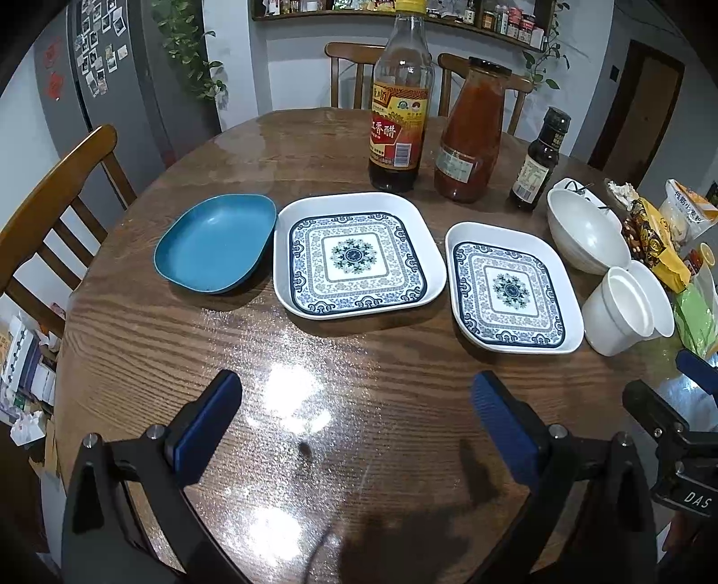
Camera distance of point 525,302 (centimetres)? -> 23.3
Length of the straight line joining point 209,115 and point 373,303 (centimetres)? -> 141.5
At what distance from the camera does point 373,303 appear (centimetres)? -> 22.5
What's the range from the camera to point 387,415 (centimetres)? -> 17.7
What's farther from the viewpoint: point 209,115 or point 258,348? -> point 209,115
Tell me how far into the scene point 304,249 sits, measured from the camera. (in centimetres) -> 25.5
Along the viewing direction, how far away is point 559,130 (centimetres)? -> 21.9
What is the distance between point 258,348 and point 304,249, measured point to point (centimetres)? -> 10.4
